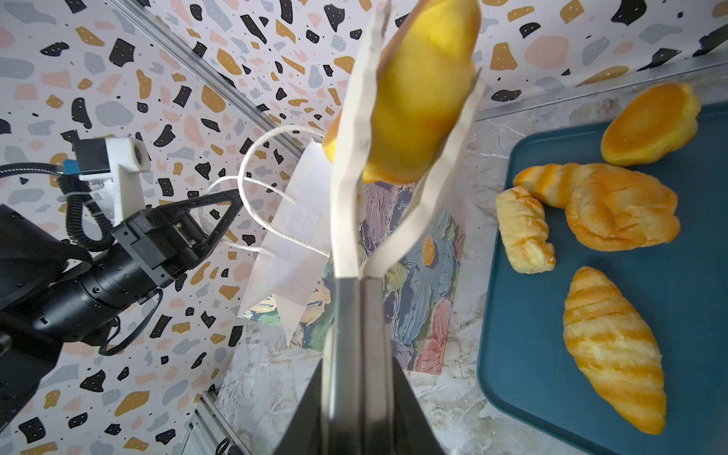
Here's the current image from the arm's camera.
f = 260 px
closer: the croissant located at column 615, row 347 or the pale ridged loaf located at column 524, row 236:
the croissant
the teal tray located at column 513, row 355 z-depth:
12.7 in
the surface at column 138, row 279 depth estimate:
9.8 in
